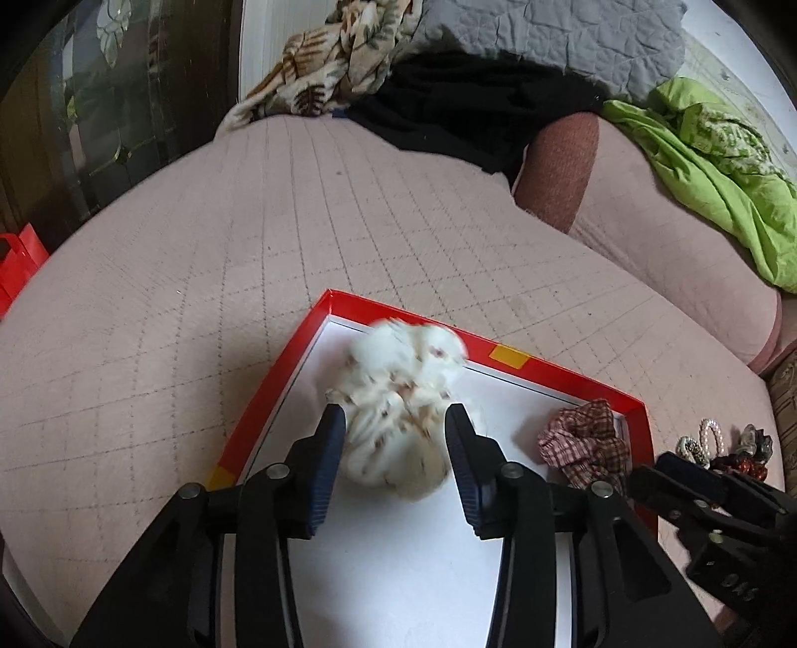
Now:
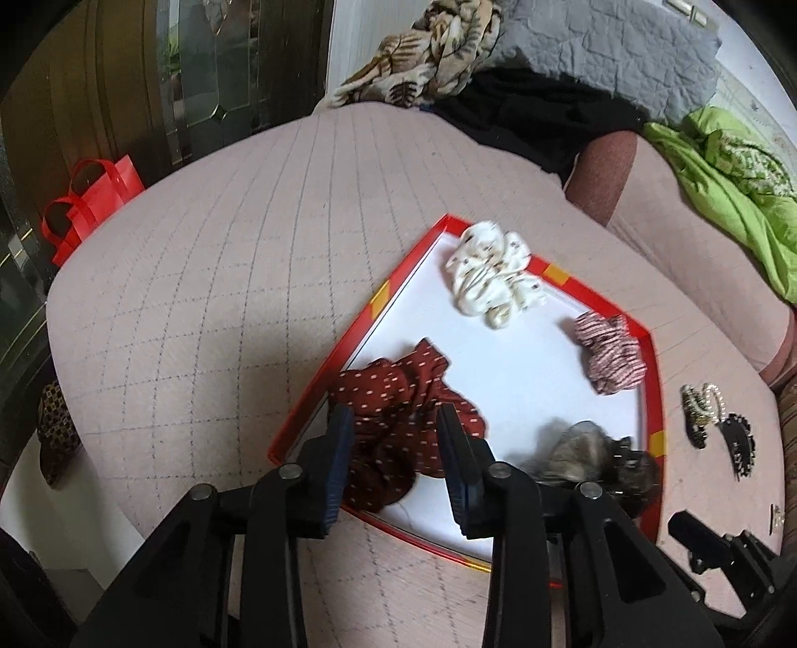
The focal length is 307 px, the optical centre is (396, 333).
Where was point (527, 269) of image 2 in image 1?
[464, 359]
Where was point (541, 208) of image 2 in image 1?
[484, 228]
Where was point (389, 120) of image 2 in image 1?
[291, 136]
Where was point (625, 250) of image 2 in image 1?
[595, 263]
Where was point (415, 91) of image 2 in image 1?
[323, 95]
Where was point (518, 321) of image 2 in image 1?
hidden
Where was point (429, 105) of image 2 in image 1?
[344, 110]
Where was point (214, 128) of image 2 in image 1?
[120, 171]
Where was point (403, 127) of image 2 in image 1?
[306, 142]
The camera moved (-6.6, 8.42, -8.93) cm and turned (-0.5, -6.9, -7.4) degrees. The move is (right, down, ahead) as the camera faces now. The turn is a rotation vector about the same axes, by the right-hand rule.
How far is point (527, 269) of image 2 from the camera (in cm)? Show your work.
In image 1: (464, 359)
Lens distortion: too large to triangulate
Depth by eye ≈ 28.3 cm
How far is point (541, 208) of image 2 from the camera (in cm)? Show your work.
In image 1: (484, 228)
Lens distortion: too large to triangulate
Depth by eye ≈ 41.5 cm
